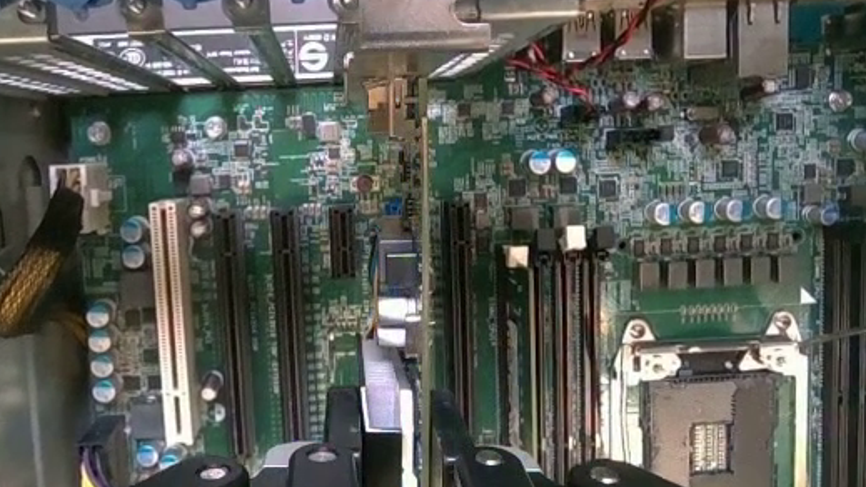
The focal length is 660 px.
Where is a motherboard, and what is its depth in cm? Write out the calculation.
Pixel: (629, 239)
Endpoints: (84, 271), (855, 271)
Apparent size = 855 - 84 = 771 px
Actual size ≈ 28.4 cm
Distance from the camera = focal length · actual size / apparent size = 660 · 28.4 / 771 = 24.3 cm
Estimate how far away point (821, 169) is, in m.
0.241
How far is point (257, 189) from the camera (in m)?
0.237
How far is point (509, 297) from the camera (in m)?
0.241
